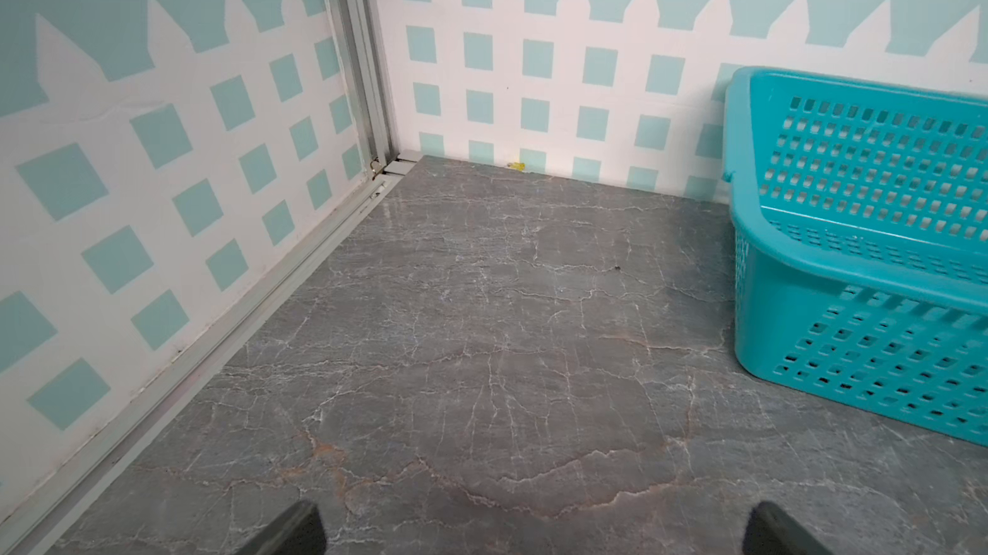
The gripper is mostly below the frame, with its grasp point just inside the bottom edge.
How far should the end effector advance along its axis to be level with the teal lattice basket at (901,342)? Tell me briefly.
Approx. 9.9 cm.

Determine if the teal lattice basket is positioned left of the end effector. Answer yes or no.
No

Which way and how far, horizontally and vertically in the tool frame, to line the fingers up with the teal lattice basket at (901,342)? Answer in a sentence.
Move the gripper 17.1 cm right and 2.0 cm down.

